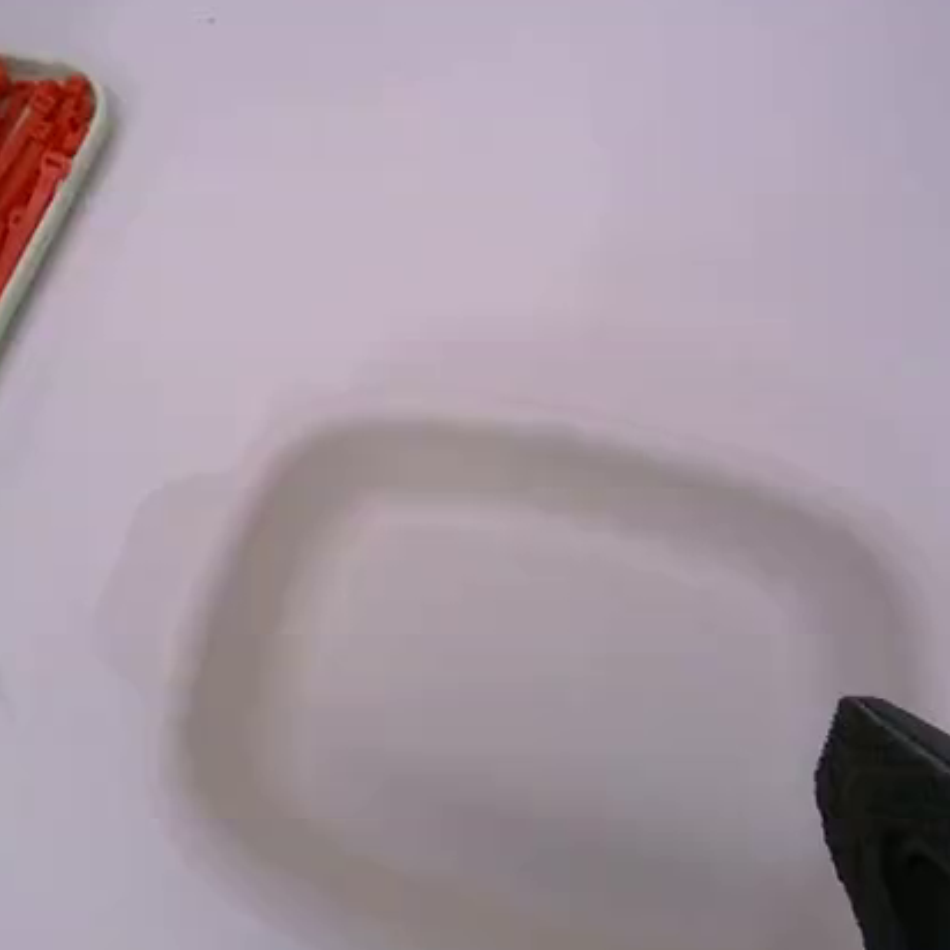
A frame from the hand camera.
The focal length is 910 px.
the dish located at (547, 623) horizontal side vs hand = Right.
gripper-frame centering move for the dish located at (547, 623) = 1.8 in to the right, 3.9 in down.
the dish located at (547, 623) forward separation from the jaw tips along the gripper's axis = 5.7 in.
